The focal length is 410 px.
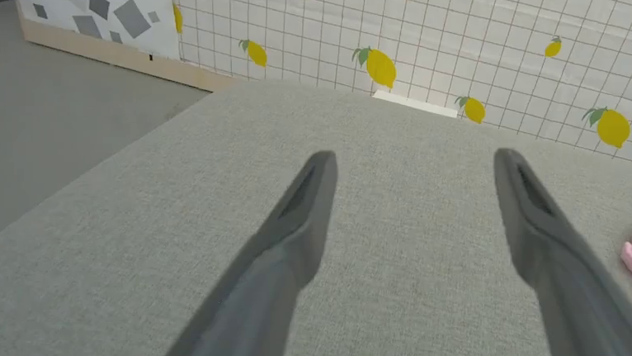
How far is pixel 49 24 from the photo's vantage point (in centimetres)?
134.1

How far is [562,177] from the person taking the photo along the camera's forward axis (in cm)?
39.1

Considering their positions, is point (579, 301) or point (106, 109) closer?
point (579, 301)

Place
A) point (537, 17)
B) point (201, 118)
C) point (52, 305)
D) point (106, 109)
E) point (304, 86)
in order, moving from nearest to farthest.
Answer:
1. point (52, 305)
2. point (201, 118)
3. point (304, 86)
4. point (537, 17)
5. point (106, 109)

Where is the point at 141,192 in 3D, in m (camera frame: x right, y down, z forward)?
(-0.137, 0.009, 0.360)

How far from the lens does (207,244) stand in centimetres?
31.3

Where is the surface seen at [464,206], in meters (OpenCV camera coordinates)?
(0.129, 0.025, 0.345)

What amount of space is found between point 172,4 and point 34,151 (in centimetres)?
48.2

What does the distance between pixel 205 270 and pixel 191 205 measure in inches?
2.74

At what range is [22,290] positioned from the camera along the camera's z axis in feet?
0.940

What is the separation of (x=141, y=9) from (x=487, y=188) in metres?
1.136

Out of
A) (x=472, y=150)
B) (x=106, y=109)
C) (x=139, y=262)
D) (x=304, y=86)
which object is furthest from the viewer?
(x=106, y=109)

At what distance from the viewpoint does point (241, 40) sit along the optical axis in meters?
1.119

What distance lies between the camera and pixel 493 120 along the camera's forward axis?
37.79 inches

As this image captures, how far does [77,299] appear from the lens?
0.922 feet

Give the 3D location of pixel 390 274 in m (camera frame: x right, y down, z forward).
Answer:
(0.052, 0.067, 0.287)

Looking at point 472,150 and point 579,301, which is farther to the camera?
point 472,150

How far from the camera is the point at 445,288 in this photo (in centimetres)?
27.8

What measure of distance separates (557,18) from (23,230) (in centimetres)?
93.9

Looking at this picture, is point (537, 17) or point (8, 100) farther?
point (8, 100)

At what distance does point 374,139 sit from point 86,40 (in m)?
1.223

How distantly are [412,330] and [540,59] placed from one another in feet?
2.713

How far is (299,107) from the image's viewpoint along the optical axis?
0.487 metres
